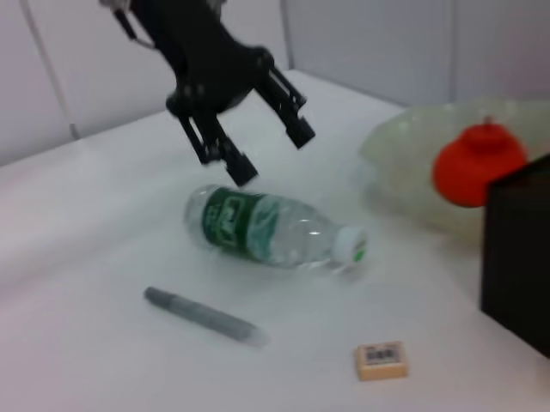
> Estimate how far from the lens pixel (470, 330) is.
37.8 centimetres
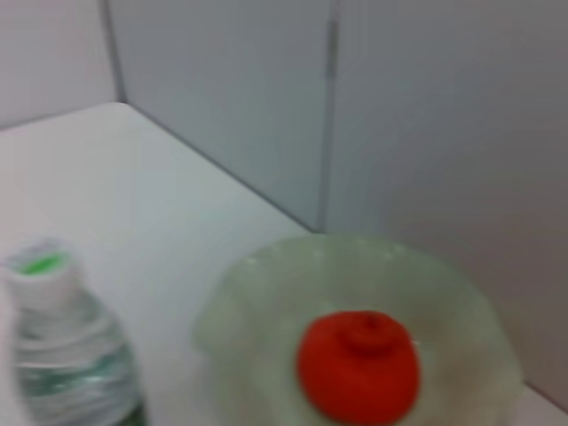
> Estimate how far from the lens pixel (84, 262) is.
49.7 centimetres
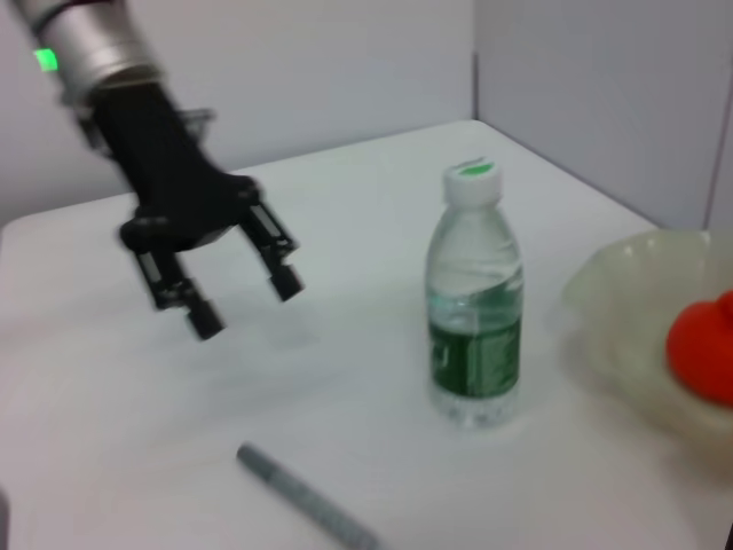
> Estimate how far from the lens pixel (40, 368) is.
54.7 centimetres
